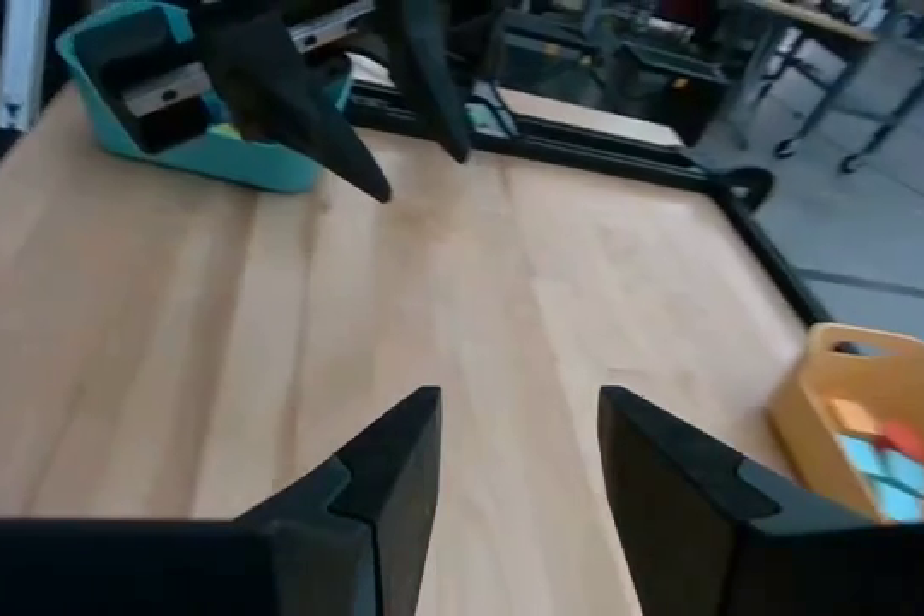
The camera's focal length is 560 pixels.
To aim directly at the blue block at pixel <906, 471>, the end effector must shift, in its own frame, down.
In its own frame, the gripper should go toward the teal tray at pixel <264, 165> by 18 centimetres left and 1 centimetre up.
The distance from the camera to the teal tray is 45 centimetres.
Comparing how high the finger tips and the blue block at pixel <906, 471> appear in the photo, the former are higher.
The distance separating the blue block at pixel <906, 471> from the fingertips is 44 centimetres.
